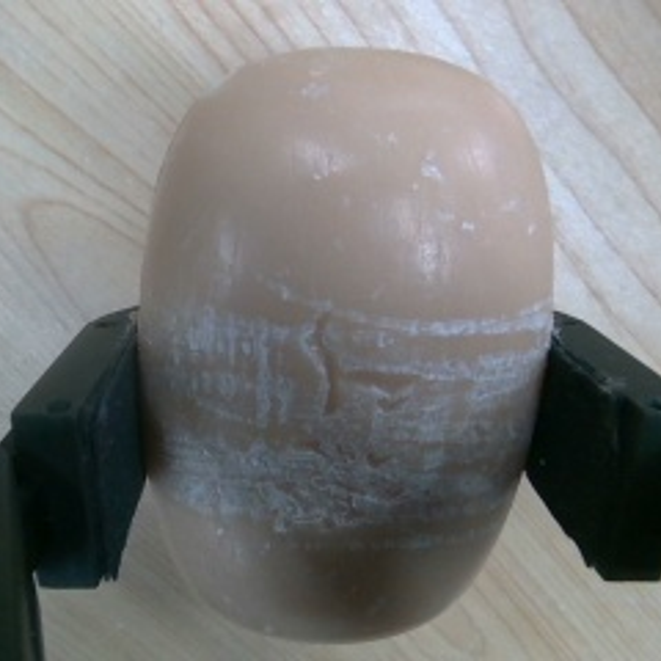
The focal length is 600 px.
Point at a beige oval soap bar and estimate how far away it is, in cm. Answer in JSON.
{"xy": [348, 309], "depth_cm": 6.8}
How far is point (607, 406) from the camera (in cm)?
7.4
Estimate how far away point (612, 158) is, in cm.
11.8
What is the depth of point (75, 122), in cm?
11.3
